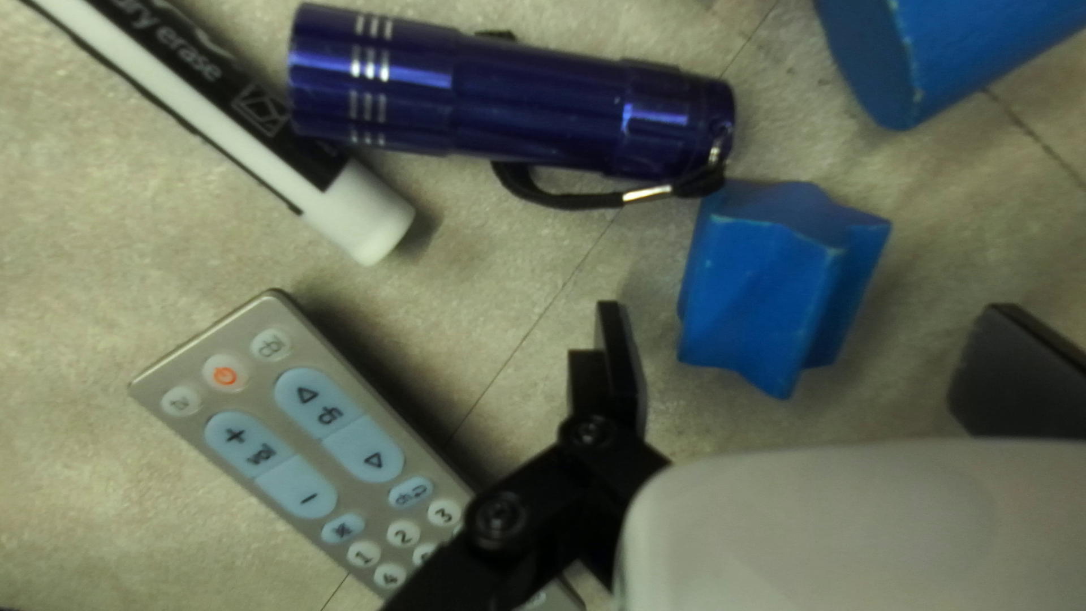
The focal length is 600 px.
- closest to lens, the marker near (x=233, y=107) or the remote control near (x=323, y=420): marker
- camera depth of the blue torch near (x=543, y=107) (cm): 12
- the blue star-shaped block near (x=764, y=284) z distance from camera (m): 0.13
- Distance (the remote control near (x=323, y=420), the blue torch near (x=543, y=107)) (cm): 10
